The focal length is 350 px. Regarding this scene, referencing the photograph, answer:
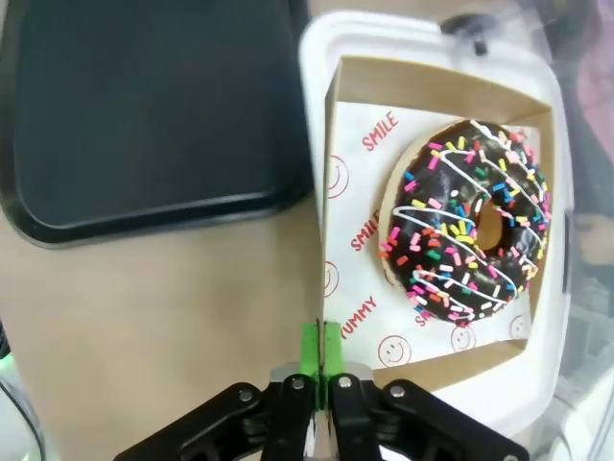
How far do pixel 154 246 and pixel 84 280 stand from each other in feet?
0.211

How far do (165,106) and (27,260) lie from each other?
163 millimetres

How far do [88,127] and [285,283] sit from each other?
18.9 centimetres

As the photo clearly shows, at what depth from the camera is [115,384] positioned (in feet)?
0.763

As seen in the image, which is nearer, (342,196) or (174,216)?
(342,196)

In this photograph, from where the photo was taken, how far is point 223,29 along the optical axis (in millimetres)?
224

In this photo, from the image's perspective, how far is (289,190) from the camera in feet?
0.769

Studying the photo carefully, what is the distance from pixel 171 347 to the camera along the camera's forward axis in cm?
23.7

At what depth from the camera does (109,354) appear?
9.06 inches

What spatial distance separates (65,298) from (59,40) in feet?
0.697

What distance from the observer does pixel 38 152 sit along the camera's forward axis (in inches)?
8.40

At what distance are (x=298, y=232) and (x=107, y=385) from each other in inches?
7.60

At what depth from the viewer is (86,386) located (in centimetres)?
22.9

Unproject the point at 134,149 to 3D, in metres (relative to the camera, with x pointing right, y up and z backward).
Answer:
(-0.119, 0.065, -0.224)

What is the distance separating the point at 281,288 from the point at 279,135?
10.6 centimetres

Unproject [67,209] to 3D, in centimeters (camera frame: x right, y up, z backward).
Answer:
(-17.9, 2.4, -22.6)

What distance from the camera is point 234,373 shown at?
24.4cm

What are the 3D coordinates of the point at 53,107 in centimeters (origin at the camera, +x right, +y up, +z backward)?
(-19.8, 10.7, -21.5)

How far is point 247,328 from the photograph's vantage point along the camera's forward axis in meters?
0.242

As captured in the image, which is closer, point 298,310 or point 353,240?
point 353,240

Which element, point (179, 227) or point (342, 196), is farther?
point (179, 227)
